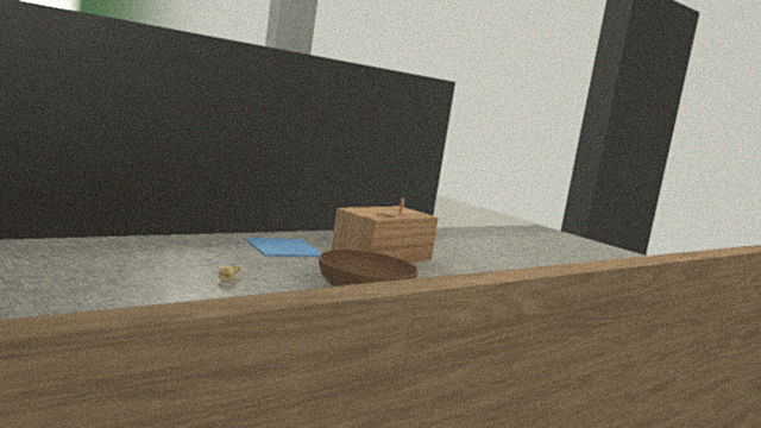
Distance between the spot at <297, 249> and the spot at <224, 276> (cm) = 22.1
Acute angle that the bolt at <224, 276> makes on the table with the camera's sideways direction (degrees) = 78
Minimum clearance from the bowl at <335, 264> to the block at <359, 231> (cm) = 5.8
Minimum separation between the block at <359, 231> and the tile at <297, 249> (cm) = 2.1
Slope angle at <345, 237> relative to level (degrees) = 90
